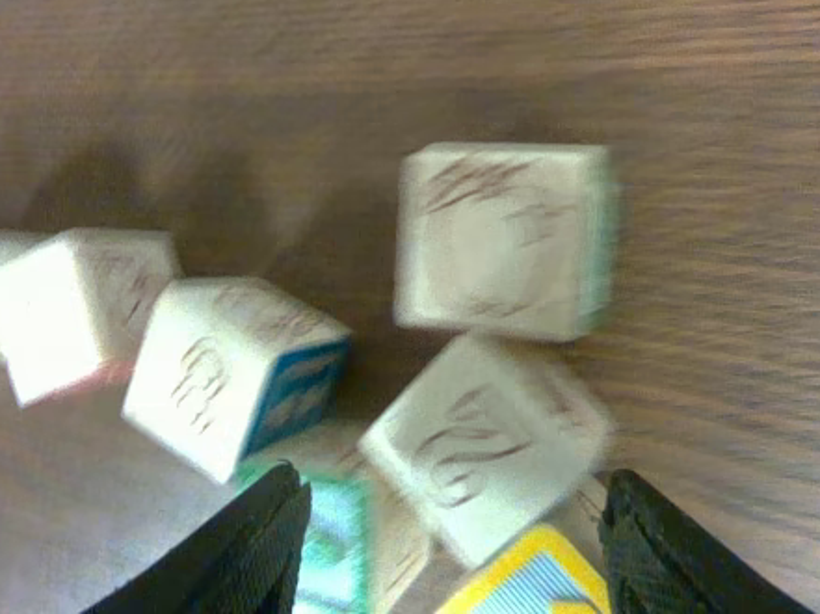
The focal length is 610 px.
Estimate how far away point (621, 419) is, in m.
0.122
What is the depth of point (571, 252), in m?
0.094
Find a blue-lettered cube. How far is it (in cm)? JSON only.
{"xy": [242, 354], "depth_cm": 11.6}
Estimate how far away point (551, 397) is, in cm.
10.3
